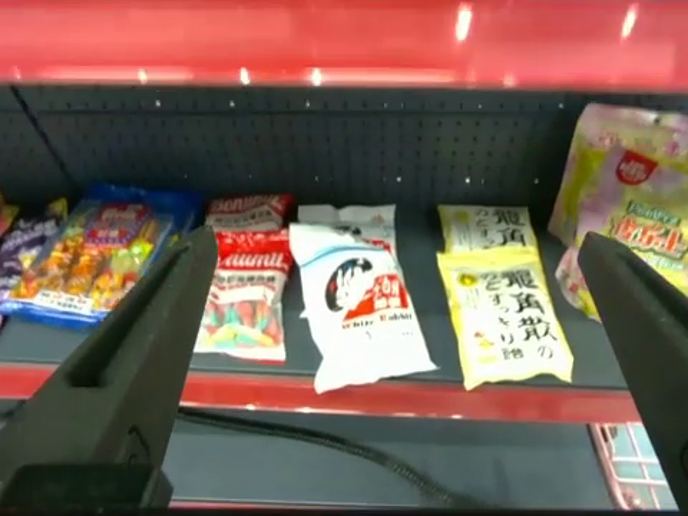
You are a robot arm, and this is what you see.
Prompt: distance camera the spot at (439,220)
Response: around 26.6 in

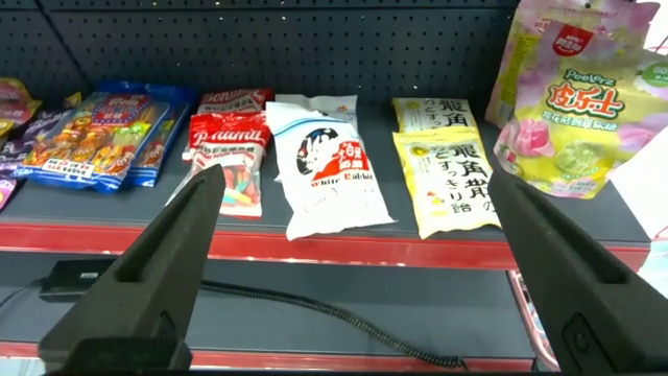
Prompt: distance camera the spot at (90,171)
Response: around 18.0 in

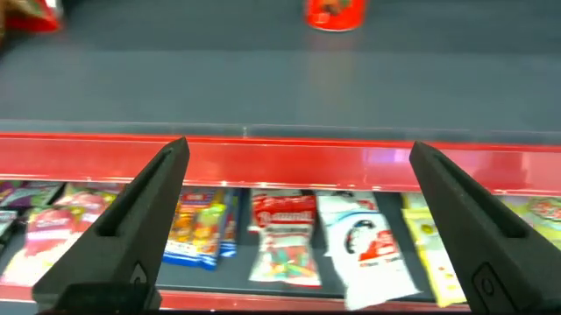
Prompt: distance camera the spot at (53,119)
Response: around 8.7 in

